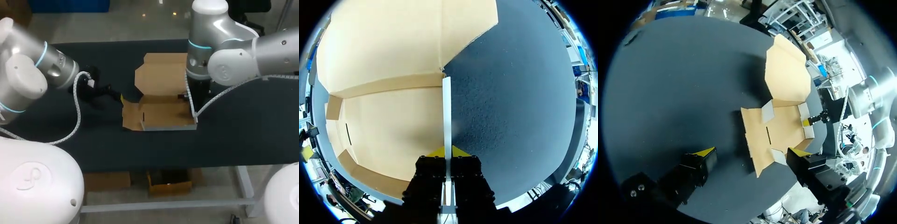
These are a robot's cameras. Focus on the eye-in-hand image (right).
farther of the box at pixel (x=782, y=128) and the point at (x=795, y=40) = point at (x=795, y=40)
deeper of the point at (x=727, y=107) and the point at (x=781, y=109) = point at (x=781, y=109)
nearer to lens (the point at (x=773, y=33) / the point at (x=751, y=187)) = point at (x=751, y=187)
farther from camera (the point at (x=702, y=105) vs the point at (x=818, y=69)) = point at (x=818, y=69)
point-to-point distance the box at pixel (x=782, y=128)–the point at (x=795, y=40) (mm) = 1561
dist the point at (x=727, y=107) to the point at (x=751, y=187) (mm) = 180
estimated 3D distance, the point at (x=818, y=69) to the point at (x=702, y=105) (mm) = 1941
